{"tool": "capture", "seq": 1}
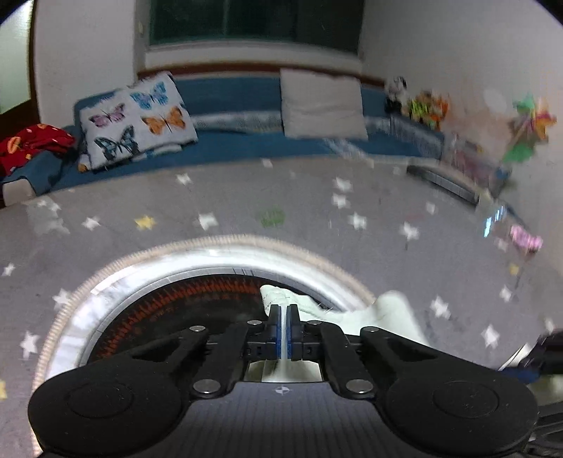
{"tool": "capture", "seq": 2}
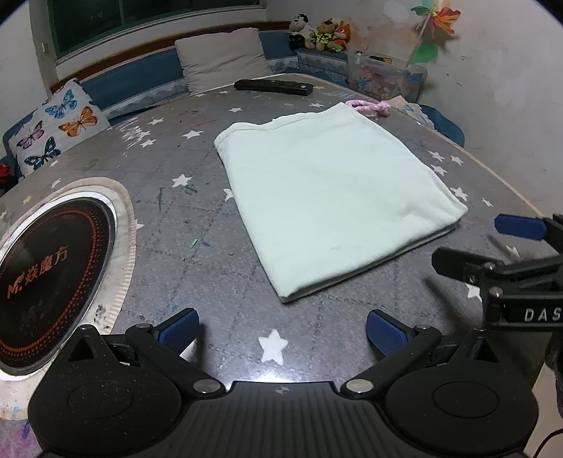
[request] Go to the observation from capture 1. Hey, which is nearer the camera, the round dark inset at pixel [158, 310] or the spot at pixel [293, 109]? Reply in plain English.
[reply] It looks like the round dark inset at pixel [158, 310] is nearer.
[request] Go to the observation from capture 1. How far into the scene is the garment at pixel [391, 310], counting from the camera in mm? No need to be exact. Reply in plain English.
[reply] It's about 178 millimeters away.
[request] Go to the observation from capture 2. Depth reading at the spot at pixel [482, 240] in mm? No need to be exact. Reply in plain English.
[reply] Depth: 207 millimeters.
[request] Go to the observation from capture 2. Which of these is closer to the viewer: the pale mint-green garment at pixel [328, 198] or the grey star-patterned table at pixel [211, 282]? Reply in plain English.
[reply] The grey star-patterned table.
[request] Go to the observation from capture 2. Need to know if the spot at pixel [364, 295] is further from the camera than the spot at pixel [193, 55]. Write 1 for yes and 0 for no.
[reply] 0
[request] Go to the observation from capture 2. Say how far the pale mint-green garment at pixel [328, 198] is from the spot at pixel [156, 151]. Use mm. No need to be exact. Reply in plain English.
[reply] Around 251 millimeters.
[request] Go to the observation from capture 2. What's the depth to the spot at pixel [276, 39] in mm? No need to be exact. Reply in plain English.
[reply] It's about 1512 millimeters away.
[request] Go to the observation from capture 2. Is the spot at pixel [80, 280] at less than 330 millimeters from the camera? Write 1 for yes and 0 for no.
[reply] 1
